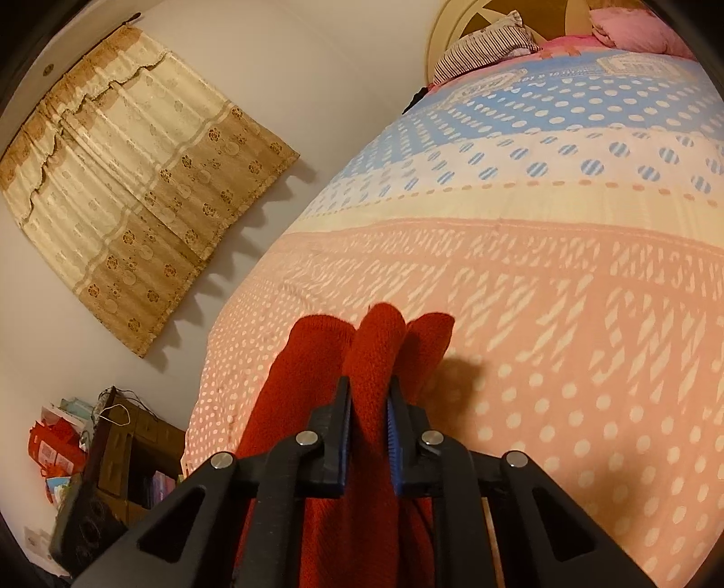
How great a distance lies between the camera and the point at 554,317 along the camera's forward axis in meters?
0.164

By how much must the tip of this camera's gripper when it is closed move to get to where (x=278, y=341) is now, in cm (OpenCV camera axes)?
(-13.1, 0.7, 27.7)

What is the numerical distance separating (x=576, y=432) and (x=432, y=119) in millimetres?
839

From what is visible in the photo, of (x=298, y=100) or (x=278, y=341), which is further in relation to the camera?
(x=298, y=100)

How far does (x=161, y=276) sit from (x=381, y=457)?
62.70 inches

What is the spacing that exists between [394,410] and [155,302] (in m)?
1.629

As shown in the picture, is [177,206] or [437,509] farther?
[177,206]

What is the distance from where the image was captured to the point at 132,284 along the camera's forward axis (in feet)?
3.697

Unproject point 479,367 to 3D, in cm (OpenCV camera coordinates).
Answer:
(8.2, 3.9, 18.4)

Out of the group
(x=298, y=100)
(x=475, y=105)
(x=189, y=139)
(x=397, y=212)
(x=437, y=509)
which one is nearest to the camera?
(x=437, y=509)

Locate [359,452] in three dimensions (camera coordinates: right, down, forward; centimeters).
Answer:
(-0.2, 4.9, 9.0)

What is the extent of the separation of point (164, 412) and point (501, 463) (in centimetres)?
194.8

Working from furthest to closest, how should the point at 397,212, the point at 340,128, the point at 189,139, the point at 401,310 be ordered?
the point at 340,128 → the point at 189,139 → the point at 397,212 → the point at 401,310

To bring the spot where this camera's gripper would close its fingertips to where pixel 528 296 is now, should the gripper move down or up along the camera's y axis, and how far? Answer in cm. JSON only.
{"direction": "up", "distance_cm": 4.9}

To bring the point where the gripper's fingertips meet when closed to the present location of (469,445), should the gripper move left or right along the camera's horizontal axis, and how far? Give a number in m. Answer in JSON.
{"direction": "right", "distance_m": 0.065}

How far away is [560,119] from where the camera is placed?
0.904 feet

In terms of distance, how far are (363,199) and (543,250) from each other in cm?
40.5

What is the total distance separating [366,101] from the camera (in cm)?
163.9

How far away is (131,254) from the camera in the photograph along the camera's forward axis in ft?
3.564

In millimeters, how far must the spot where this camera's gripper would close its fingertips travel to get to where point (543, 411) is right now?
109

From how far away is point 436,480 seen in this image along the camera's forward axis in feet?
0.210

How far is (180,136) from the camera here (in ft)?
3.480

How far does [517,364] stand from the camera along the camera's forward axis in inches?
6.54

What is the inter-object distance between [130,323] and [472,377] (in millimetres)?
1695

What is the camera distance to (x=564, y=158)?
9.03 inches

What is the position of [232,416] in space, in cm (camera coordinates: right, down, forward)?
(-19.7, 15.6, 36.4)

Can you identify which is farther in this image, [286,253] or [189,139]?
[189,139]
